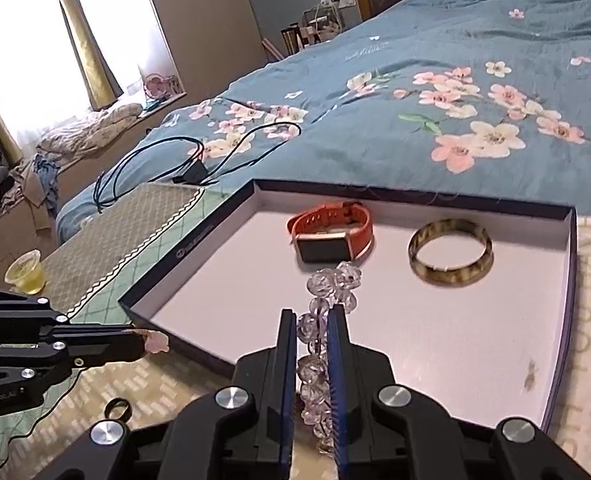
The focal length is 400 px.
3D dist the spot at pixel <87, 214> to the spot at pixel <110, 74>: 180.8 centimeters
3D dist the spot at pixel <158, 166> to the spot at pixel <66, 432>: 74.7 centimeters
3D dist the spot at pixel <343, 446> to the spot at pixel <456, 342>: 17.2 centimeters
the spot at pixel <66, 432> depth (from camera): 23.7 centimeters
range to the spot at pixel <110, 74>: 228.1 centimeters
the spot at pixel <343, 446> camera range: 7.2 centimeters
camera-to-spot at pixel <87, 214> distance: 94.4 centimeters
